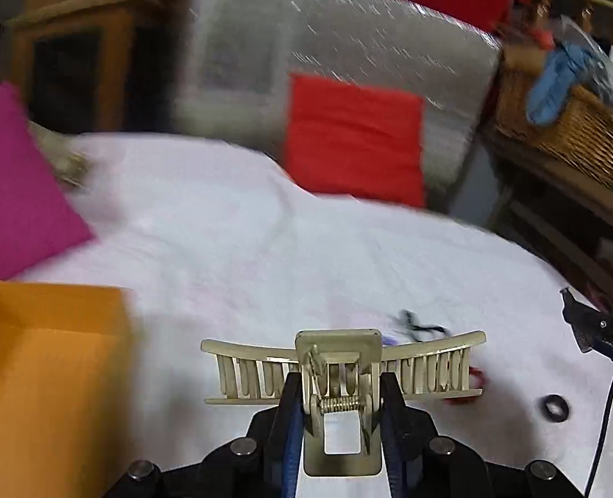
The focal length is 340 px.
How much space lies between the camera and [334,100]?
0.902 metres

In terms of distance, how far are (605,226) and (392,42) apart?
871 millimetres

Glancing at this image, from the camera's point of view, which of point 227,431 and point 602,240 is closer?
point 227,431

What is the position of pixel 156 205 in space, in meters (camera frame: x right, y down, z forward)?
(-0.262, -0.082, 0.550)

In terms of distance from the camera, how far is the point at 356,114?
0.898m

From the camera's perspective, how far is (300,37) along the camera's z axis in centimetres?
86.0

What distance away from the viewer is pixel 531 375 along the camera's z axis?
33.5 centimetres

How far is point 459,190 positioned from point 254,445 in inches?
50.09

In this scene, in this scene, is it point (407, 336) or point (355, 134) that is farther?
point (355, 134)

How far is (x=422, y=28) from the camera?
2.759 ft

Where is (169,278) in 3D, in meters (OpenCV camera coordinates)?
(-0.162, 0.030, 0.376)

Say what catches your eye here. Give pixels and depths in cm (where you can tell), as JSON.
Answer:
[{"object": "small black ring", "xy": [554, 408]}, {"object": "wicker basket", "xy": [569, 133], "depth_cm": 61.3}, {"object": "white cloth", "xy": [283, 249], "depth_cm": 49.5}, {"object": "orange box", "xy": [23, 414]}, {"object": "silver padded block", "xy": [338, 44], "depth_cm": 87.7}, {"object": "red cushion", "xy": [354, 138], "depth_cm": 87.6}]

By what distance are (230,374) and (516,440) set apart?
29.5 centimetres

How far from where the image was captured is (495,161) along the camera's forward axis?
1096 mm

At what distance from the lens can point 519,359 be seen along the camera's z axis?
35.7 cm

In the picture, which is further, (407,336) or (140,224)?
(140,224)

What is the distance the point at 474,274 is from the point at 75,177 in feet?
2.381

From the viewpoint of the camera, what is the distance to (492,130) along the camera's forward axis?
954mm
